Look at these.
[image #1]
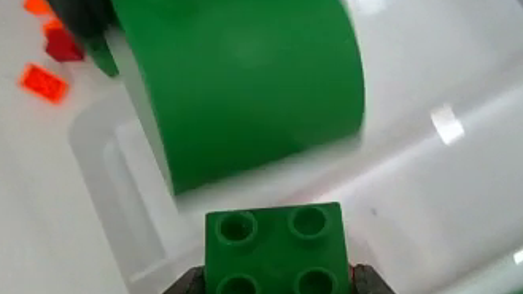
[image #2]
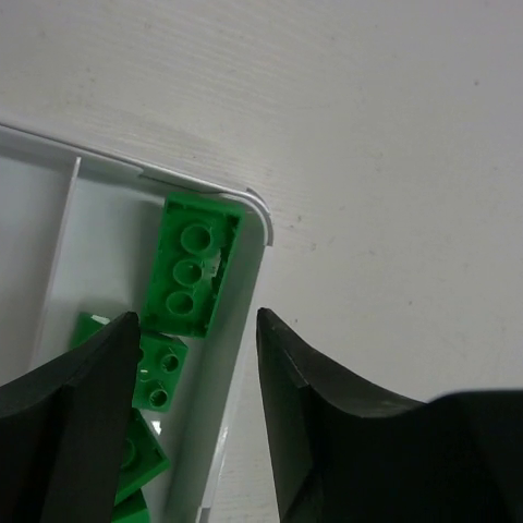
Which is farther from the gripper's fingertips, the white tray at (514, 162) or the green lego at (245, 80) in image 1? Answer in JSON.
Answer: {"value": "white tray"}
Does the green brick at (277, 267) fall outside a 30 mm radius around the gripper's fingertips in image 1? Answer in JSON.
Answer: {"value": false}
